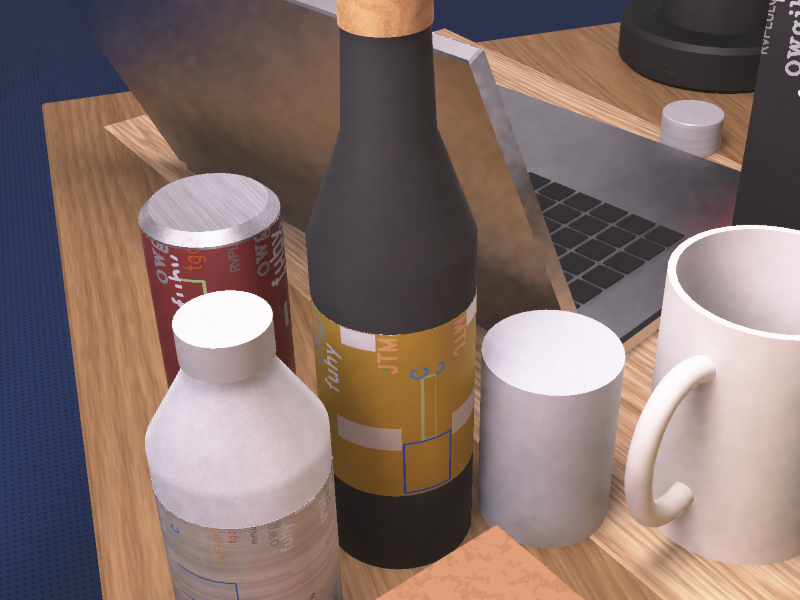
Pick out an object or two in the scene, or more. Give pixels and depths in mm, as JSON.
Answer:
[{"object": "cylinder", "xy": [692, 127], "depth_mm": 710}, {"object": "bottle", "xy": [394, 298], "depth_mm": 366}]

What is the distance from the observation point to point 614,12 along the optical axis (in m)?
2.673

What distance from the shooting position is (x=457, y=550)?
1.307ft

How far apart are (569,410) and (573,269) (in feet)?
0.647

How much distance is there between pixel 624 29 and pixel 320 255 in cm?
54.4

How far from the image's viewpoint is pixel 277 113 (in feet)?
1.750

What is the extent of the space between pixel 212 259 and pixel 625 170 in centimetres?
36.1

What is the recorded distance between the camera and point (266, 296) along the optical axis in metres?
0.418

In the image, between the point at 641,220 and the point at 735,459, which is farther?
the point at 641,220

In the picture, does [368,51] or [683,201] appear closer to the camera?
[368,51]

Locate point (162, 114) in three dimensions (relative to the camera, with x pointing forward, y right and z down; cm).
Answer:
(66.6, -14.3, -11.2)

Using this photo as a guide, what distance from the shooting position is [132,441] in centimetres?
50.5

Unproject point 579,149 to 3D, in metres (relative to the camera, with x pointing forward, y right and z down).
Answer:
(0.711, 0.115, -0.097)

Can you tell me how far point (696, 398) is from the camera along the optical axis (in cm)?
40.6

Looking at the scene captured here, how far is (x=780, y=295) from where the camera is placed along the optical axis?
0.448 m

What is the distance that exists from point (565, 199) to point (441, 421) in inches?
11.33

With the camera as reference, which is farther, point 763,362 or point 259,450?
point 763,362

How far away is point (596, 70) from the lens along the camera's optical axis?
0.847m
